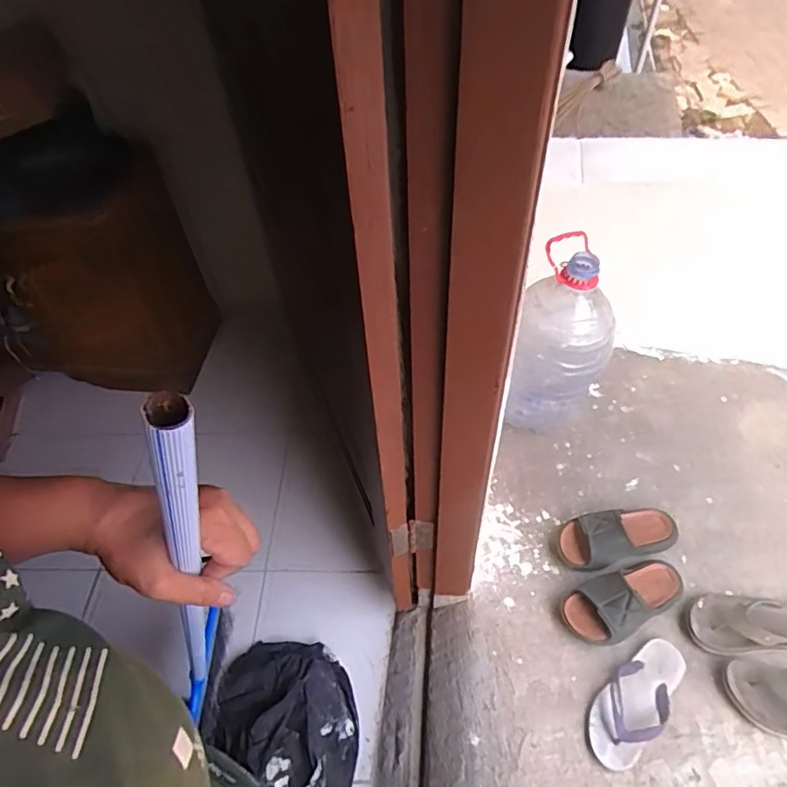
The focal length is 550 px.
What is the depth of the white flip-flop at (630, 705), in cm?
97.7
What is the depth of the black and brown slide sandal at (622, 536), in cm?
115.7
